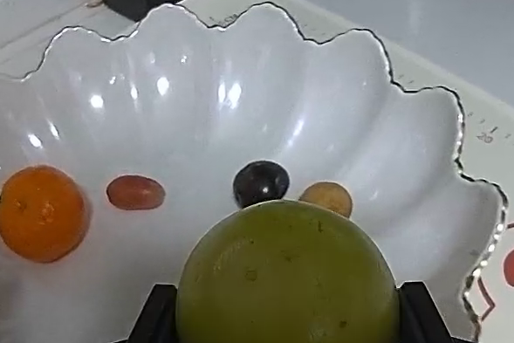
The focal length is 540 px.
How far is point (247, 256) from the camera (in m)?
0.099
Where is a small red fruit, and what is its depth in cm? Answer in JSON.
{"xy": [133, 192], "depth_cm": 27.1}
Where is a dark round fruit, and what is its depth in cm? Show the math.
Position in the image: (260, 181)
Endpoints: (232, 189), (288, 175)
Size in the image = sqrt((288 - 232)**2 + (189 - 175)**2) = 58 px
Actual size ~ 2.8 cm
Depth = focal length * actual size / size in the image = 540 * 2.8 / 58 = 26.1 cm
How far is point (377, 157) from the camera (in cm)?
26.3
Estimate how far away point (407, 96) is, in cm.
25.2
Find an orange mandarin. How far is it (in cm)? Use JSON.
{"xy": [42, 214], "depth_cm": 23.7}
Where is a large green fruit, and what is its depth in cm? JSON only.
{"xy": [286, 312], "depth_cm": 9.2}
